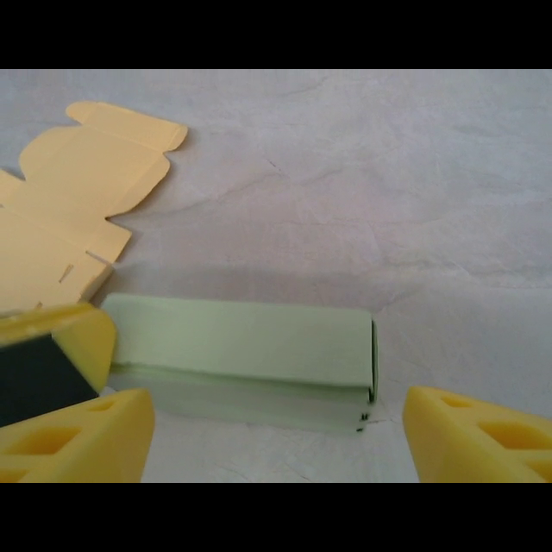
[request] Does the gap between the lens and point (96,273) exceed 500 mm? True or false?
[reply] false
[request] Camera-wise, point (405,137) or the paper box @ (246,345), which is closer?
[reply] the paper box @ (246,345)
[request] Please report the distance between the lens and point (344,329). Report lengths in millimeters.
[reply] roughly 155 mm
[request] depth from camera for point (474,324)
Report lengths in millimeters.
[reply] roughly 247 mm
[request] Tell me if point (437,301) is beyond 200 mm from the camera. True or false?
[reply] true
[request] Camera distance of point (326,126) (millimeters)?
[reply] roughly 358 mm
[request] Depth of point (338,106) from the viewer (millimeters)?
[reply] roughly 368 mm
